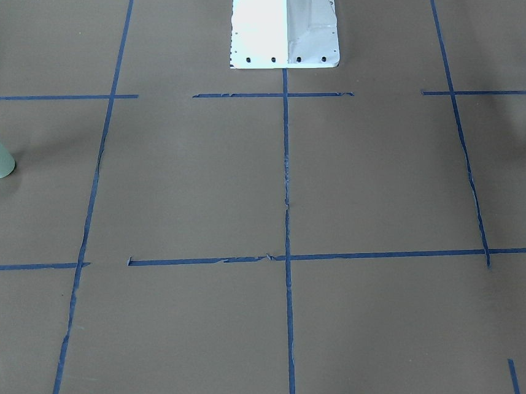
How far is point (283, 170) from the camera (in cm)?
91.8
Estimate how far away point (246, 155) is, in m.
0.925
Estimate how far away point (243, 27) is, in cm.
105.8
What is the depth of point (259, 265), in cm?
82.6
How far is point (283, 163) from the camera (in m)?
0.924
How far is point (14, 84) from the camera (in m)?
0.974
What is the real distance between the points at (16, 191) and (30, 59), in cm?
35.4
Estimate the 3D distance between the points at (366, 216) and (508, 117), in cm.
44.1
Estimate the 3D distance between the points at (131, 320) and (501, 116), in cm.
91.5
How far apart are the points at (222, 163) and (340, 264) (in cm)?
33.7
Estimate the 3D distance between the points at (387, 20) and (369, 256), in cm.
65.7
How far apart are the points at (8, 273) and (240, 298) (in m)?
0.442
